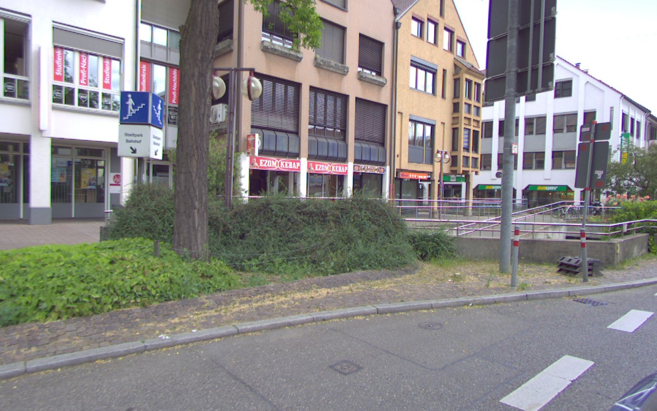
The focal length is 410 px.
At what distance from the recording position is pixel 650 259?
10772mm

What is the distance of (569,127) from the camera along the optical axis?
40572 millimetres

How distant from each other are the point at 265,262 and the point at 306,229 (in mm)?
1360

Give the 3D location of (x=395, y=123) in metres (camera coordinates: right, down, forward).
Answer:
(3.86, -4.56, 24.21)

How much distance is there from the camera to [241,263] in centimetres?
744

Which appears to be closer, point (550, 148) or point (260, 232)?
point (260, 232)

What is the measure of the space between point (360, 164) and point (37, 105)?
48.6 ft

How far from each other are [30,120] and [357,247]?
1298 cm

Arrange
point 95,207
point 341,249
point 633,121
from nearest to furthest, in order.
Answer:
point 341,249 → point 95,207 → point 633,121

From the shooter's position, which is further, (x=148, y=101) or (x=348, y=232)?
(x=148, y=101)

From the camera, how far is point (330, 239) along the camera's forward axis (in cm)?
808

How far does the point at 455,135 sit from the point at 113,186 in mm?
21745

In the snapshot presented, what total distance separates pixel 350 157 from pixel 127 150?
1390 cm

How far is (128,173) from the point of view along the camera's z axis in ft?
53.1

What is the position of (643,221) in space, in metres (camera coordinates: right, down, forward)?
(8.98, 0.44, 12.54)

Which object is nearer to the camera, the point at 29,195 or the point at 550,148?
the point at 29,195

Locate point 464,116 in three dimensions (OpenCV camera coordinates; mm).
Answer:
(9074, -5767, 28357)

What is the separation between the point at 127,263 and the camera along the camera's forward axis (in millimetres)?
4989

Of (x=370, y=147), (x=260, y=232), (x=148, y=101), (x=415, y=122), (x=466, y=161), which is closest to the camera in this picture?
(x=260, y=232)

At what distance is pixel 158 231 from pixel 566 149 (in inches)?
1649

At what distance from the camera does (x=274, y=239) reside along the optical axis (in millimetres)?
8171

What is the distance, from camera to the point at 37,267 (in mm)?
4586

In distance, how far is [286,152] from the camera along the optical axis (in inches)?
741
